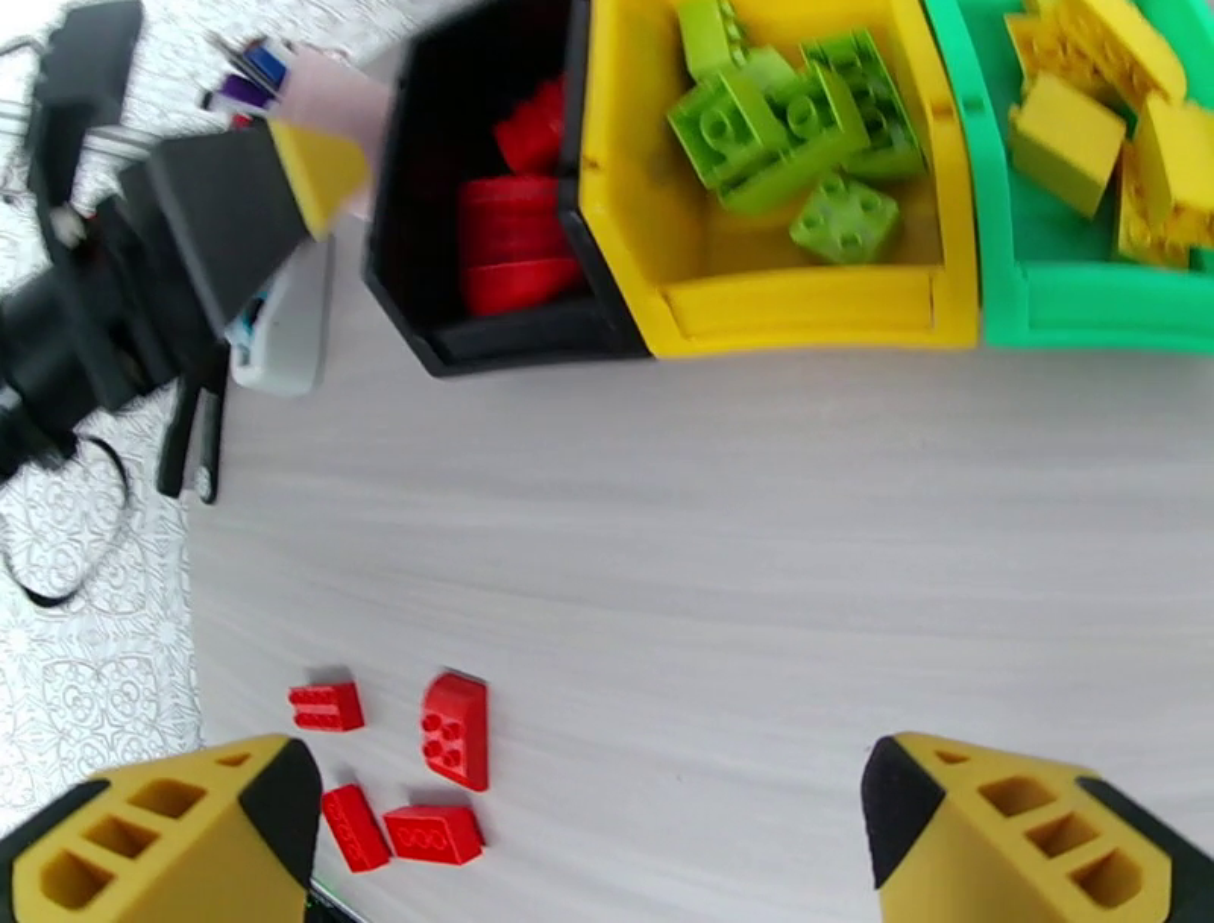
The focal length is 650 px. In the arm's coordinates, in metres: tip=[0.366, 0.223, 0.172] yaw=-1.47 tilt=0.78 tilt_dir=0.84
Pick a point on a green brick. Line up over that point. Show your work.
Green brick: at (849, 222)
Going straight down, the gripper lands at: (847, 622)
Gap right in the picture ≈ 0.014 m
Gap up in the picture ≈ 0.140 m
Picture right, in the arm's axes = (cos(yaw), sin(yaw)) = (cos(-1.47), sin(-1.47)) = (0.101, -0.995)
Picture up, in the arm's axes = (-sin(yaw), cos(yaw)) = (0.995, 0.101)
Move = gap right · picture right + gap up · picture up = 0.014 · (0.101, -0.995) + 0.140 · (0.995, 0.101) = (0.141, 0.000) m
Goal = tip + move = (0.366, 0.223) + (0.141, 0.000) = (0.507, 0.223) m
Distance to move = √(0.141² + 0.000²) = 0.141 m
Lined up before the move (within 0.02 m)? 0.141 ≥ 0.02, so no
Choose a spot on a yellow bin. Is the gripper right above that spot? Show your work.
Yellow bin: at (710, 296)
Going straight down, the gripper lands at: (847, 622)
Gap right in the picture ≈ -0.032 m
Gap up in the picture ≈ 0.113 m
Picture right, in the arm's axes = (cos(yaw), sin(yaw)) = (cos(-1.47), sin(-1.47)) = (0.101, -0.995)
Picture up, in the arm's axes = (-sin(yaw), cos(yaw)) = (0.995, 0.101)
Move = gap right · picture right + gap up · picture up = -0.032 · (0.101, -0.995) + 0.113 · (0.995, 0.101) = (0.109, 0.043) m
Goal = tip + move = (0.366, 0.223) + (0.109, 0.043) = (0.475, 0.266) m
Distance to move = √(0.109² + 0.043²) = 0.117 m
Lined up (within 0.02 m)? 0.117 ≥ 0.02, so no
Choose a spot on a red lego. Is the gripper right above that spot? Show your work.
Red lego: at (457, 700)
Going straight down, the gripper lands at: (847, 622)
Gap right in the picture ≈ -0.188 m
Gap up in the picture ≈ -0.053 m
Picture right, in the arm's axes = (cos(yaw), sin(yaw)) = (cos(-1.47), sin(-1.47)) = (0.101, -0.995)
Picture up, in the arm's axes = (-sin(yaw), cos(yaw)) = (0.995, 0.101)
Move = gap right · picture right + gap up · picture up = -0.188 · (0.101, -0.995) + (-0.053) · (0.995, 0.101) = (-0.072, 0.182) m
Goal = tip + move = (0.366, 0.223) + (-0.072, 0.182) = (0.294, 0.405) m
Distance to move = √((-0.072)² + 0.182²) = 0.196 m
Lined up (within 0.02 m)? 0.196 ≥ 0.02, so no
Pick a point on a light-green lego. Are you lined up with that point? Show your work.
Light-green lego: at (713, 37)
Going straight down, the gripper lands at: (847, 622)
Gap right in the picture ≈ -0.024 m
Gap up in the picture ≈ 0.237 m
Picture right, in the arm's axes = (cos(yaw), sin(yaw)) = (cos(-1.47), sin(-1.47)) = (0.101, -0.995)
Picture up, in the arm's axes = (-sin(yaw), cos(yaw)) = (0.995, 0.101)
Move = gap right · picture right + gap up · picture up = -0.024 · (0.101, -0.995) + 0.237 · (0.995, 0.101) = (0.233, 0.048) m
Goal = tip + move = (0.366, 0.223) + (0.233, 0.048) = (0.599, 0.271) m
Distance to move = √(0.233² + 0.048²) = 0.238 m
Lined up (within 0.02 m)? 0.238 ≥ 0.02, so no
